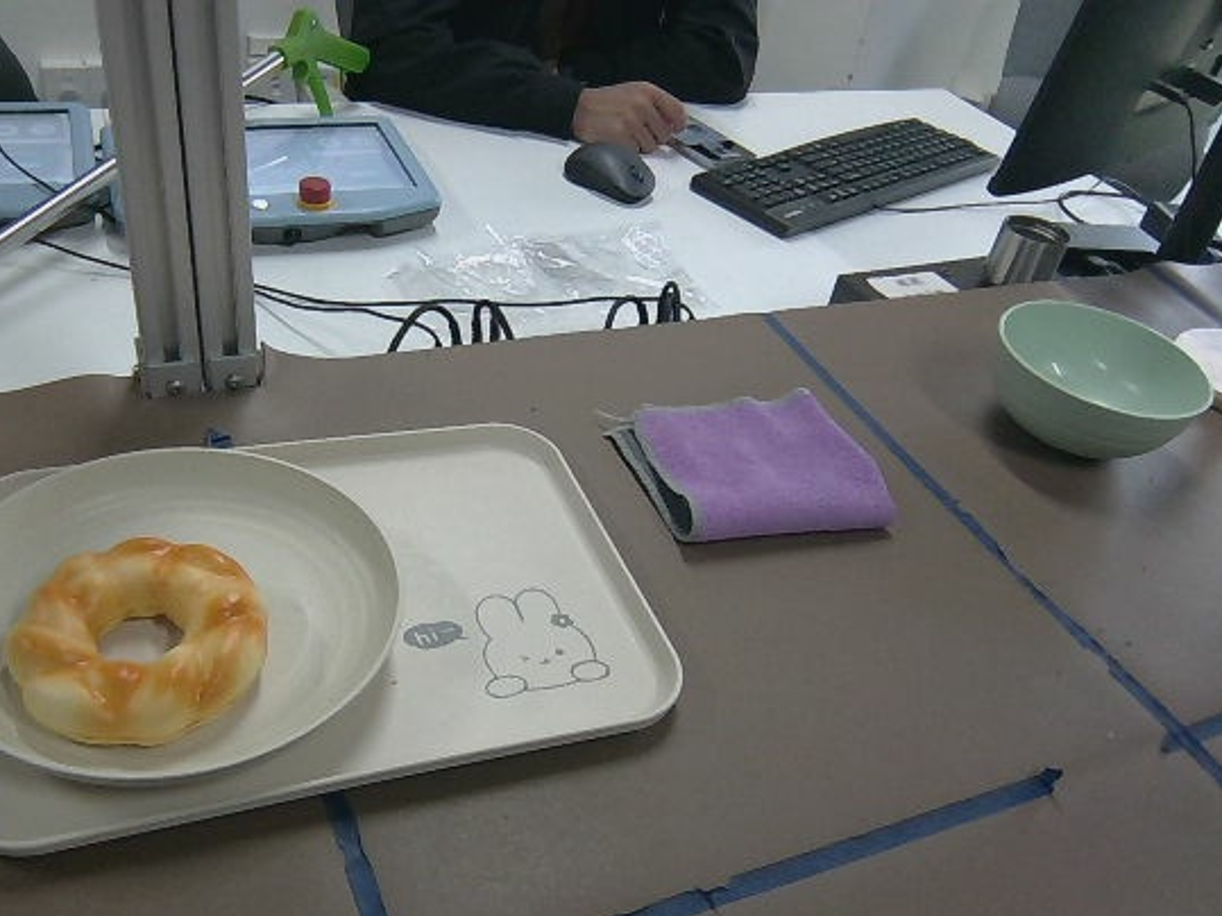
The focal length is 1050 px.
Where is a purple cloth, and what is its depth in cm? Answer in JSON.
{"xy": [744, 465], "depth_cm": 60.3}
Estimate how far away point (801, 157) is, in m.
1.253
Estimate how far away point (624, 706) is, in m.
0.476
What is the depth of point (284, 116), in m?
1.126
